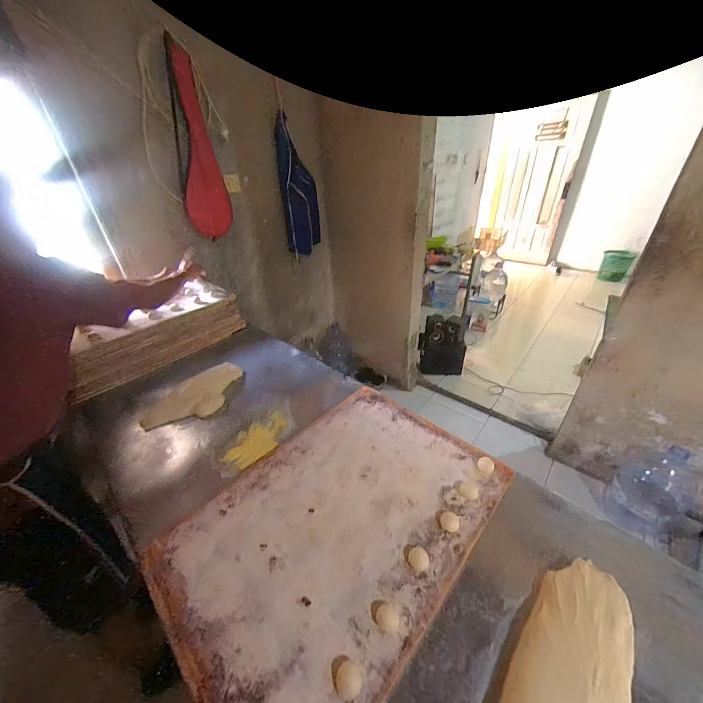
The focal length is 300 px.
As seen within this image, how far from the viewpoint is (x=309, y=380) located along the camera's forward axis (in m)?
0.963

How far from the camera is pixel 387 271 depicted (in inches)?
88.03

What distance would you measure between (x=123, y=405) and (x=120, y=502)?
0.497 meters

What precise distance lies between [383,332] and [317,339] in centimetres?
53.0

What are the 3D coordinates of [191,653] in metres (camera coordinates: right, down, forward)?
(-0.227, 0.429, 0.421)

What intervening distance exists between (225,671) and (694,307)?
172.5 centimetres

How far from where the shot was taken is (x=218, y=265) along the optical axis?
5.495 ft

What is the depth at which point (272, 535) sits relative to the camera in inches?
21.59

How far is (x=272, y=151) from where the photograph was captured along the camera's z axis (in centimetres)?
168.0

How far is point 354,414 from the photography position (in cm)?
80.2

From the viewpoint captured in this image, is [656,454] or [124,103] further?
[656,454]

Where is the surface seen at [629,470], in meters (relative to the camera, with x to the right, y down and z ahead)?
(1.251, 0.534, 1.332)

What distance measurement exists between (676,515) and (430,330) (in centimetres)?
153.8

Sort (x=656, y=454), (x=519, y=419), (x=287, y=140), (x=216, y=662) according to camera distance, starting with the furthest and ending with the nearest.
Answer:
(x=519, y=419), (x=287, y=140), (x=656, y=454), (x=216, y=662)

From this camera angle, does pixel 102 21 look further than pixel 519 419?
No

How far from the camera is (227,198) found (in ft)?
5.242

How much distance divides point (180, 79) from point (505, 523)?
2.006m

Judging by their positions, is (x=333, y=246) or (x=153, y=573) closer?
(x=153, y=573)

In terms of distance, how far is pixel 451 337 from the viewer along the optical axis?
7.374ft

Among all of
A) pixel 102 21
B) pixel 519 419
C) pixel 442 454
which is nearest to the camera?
pixel 442 454

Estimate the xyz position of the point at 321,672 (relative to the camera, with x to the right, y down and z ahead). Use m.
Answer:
(-0.041, 0.430, 0.397)

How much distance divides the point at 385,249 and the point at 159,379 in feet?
5.524

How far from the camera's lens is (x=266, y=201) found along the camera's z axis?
1784 mm
